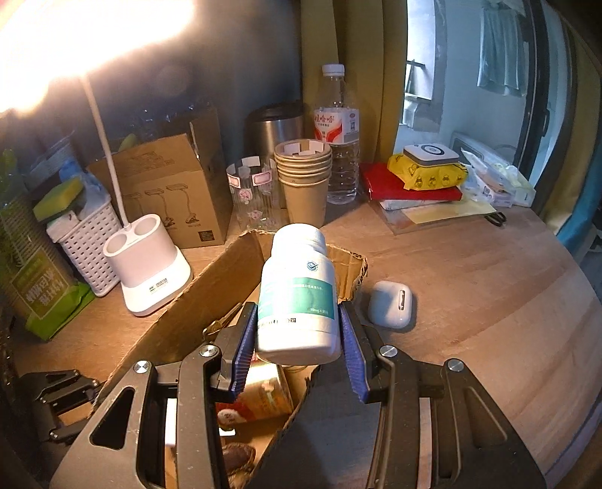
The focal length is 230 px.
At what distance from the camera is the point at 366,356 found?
7.5cm

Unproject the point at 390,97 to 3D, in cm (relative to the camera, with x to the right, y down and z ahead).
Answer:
(15.9, -25.4, 31.5)

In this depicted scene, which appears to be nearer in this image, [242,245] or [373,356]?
[373,356]

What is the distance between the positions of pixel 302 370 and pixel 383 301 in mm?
103

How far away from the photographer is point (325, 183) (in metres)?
0.29

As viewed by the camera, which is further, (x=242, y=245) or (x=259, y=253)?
(x=259, y=253)

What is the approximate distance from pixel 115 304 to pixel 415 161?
1.626ft

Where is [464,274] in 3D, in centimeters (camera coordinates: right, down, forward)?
(22.2, 3.7, 25.0)

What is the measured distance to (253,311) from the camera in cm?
11.0

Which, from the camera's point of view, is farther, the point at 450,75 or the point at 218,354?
the point at 450,75

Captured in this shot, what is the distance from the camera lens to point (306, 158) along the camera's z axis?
0.833 feet

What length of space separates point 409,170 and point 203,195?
30.9 centimetres

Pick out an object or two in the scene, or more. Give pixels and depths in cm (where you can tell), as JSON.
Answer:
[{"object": "white earbud case", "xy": [391, 305], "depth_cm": 21.2}, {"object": "steel flask", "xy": [276, 127], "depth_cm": 28.8}, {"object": "white pill bottle", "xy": [297, 297], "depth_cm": 10.4}, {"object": "water bottle", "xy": [338, 139]}]

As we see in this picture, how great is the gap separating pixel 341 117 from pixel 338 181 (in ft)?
0.34

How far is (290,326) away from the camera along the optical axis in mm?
95

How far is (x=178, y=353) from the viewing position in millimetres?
176

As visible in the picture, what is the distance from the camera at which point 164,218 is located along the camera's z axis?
28.4 cm

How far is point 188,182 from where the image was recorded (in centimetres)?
25.4
